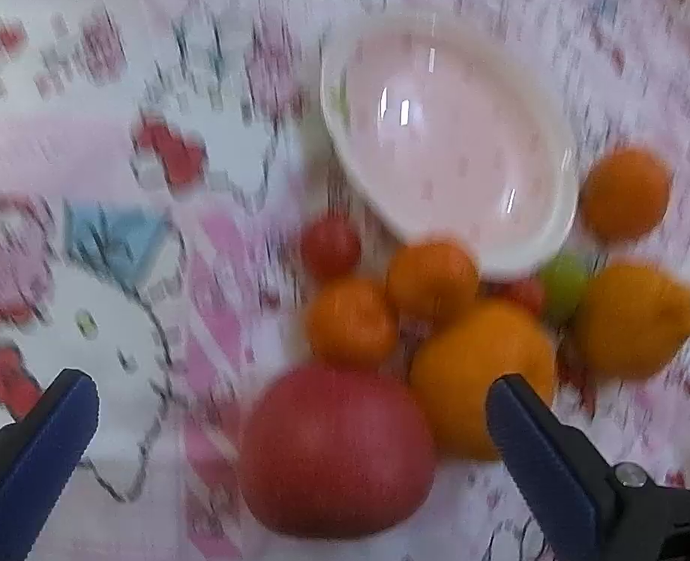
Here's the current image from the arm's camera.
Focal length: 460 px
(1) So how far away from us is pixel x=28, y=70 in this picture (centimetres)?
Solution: 20.0 centimetres
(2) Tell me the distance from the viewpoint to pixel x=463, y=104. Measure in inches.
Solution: 12.4 inches
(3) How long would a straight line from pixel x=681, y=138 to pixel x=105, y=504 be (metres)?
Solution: 0.614 metres
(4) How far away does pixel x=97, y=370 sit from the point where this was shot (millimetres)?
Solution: 186 millimetres
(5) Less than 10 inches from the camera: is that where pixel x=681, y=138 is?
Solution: no
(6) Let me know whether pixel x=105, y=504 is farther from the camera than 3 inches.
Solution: yes
